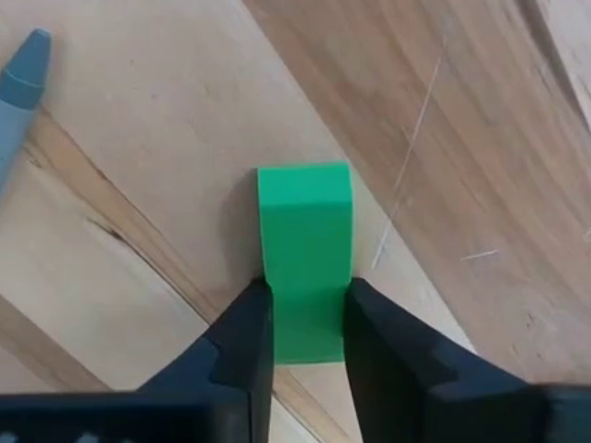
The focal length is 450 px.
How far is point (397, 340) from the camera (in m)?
0.074
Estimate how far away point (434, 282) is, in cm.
10.3
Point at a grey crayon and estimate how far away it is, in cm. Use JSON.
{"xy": [20, 82], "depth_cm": 8.2}
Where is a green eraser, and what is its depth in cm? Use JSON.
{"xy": [305, 192], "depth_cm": 8.8}
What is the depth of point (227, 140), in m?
0.088
